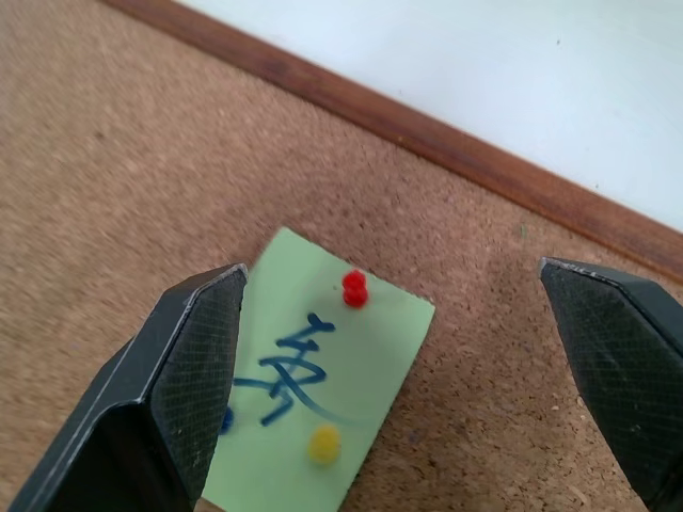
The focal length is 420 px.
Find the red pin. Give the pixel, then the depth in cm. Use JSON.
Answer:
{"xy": [354, 286], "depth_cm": 11.9}

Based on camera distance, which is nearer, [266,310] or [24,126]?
[266,310]

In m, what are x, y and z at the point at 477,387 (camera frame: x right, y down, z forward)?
(0.037, 0.035, 0.110)

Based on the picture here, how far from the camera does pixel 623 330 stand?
71 millimetres

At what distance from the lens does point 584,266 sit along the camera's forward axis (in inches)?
3.38

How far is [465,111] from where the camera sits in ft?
0.557

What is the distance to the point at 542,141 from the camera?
0.164m

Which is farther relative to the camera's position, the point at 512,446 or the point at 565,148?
the point at 565,148

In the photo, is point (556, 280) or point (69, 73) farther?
point (69, 73)

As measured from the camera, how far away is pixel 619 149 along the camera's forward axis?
0.538 feet

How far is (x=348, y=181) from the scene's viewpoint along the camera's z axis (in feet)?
0.461

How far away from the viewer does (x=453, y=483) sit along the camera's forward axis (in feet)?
0.327

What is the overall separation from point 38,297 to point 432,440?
11.5cm

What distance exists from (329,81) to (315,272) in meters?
0.081

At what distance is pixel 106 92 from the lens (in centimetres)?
15.7

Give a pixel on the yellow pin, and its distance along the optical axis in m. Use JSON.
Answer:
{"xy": [323, 443], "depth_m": 0.102}

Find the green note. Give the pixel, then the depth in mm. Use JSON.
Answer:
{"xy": [319, 395], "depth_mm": 107}

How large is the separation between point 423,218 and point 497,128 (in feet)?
0.201

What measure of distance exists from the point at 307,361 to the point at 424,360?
0.103ft

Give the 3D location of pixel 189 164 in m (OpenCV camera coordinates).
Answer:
(-0.050, -0.031, 0.142)
